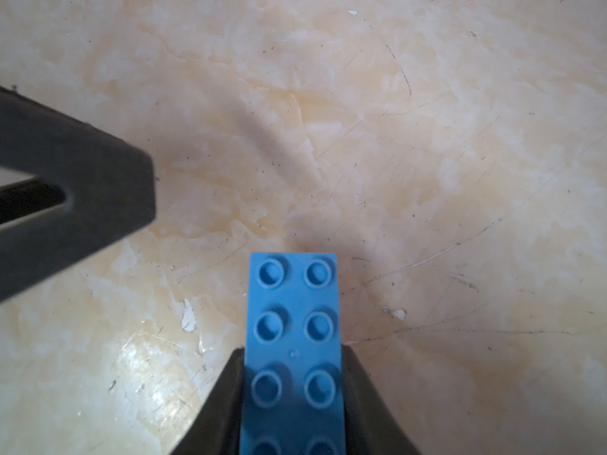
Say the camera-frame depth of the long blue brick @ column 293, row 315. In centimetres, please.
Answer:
8.3
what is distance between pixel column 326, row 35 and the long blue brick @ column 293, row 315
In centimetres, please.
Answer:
20.7
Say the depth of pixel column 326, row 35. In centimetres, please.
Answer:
20.2
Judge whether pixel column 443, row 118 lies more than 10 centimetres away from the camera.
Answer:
yes
